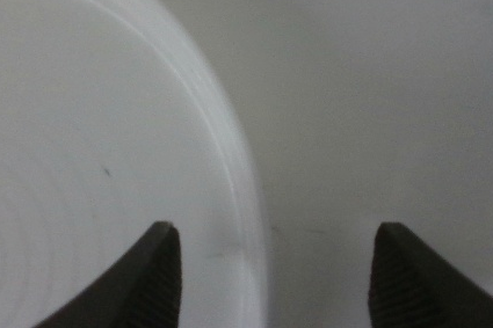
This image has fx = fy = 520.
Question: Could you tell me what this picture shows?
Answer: A blurry close view of a pale round object with a raised rim on a plain greyish surface, with two dark gripper fingertips at the bottom.

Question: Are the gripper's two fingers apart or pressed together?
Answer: They are apart.

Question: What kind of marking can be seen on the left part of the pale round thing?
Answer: It has faint curved, concentric lines.

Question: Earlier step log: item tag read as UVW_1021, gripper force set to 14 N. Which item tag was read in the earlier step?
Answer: UVW_1021

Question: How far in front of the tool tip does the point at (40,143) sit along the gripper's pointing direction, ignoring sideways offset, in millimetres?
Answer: 41 mm

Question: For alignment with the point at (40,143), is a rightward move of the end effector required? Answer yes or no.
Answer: no

